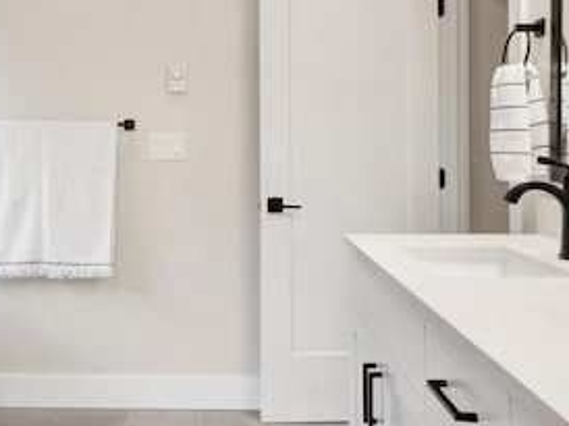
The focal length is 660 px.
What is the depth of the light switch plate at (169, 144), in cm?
297.3
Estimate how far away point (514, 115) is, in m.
1.871
